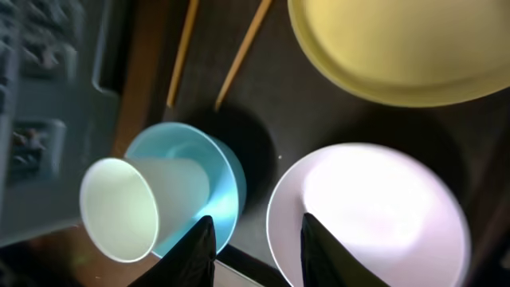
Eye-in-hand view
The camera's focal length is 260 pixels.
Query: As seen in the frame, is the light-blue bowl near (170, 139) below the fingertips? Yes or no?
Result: No
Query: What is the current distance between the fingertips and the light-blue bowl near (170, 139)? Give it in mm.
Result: 164 mm
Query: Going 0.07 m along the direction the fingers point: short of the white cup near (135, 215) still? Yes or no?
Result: Yes
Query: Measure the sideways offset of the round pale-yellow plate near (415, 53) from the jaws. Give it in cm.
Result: Right by 11.7 cm
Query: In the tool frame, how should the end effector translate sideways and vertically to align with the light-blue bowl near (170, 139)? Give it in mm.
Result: Left by 76 mm / down by 25 mm
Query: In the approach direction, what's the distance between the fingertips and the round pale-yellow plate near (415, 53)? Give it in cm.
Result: 12.5 cm
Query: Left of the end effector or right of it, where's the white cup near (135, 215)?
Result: Left
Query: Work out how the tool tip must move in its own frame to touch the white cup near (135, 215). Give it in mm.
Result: Left by 99 mm / down by 75 mm / forward by 99 mm
